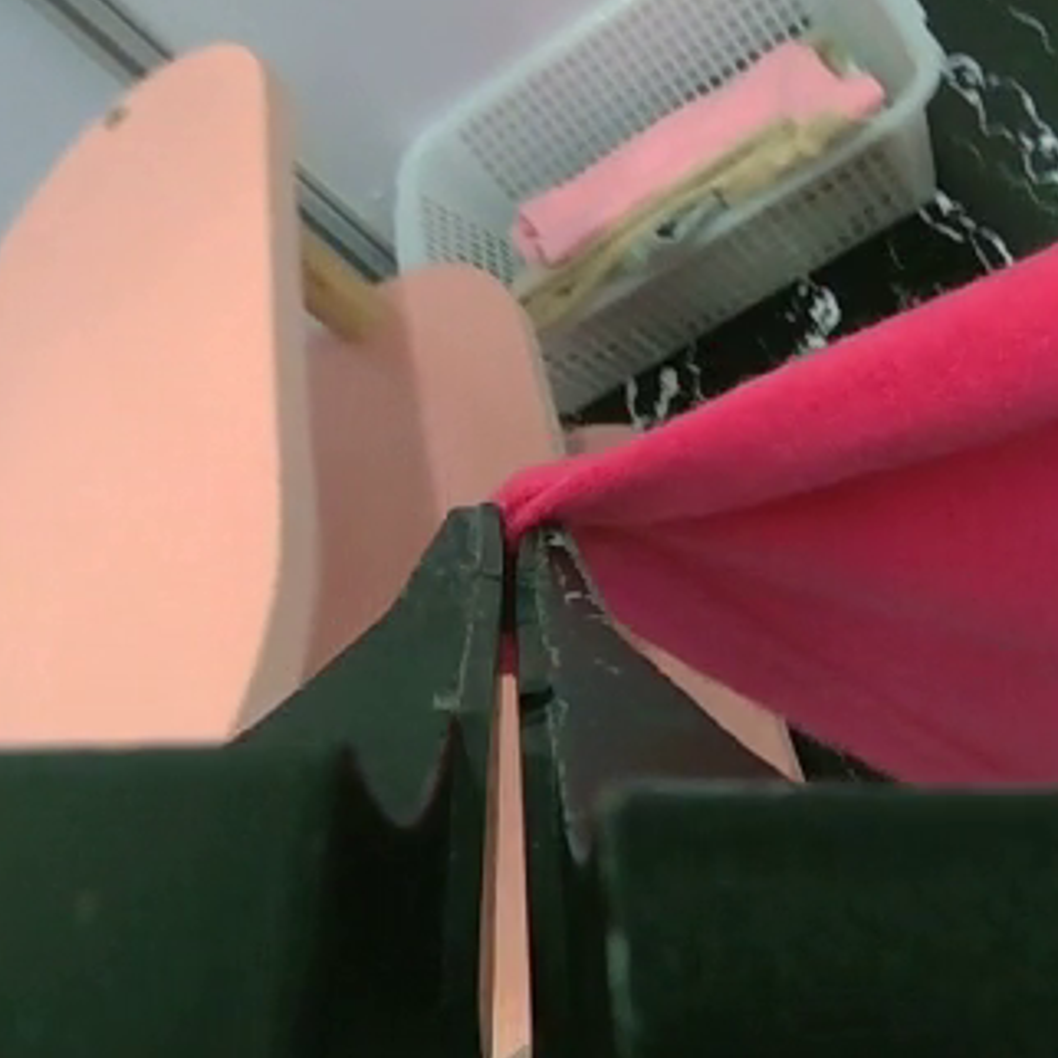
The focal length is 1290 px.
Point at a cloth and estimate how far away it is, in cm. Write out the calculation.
Position in the image: (783, 83)
Endpoints: (513, 232), (841, 73)
Apparent size = √((841 - 513)² + (232 - 73)²) = 365 px
Real size ≈ 23.9 cm
Depth = focal length · real size / apparent size = 1290 · 23.9 / 365 = 84.5 cm
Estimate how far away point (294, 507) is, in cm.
34.5
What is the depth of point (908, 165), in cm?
70.7
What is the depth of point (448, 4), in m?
0.860
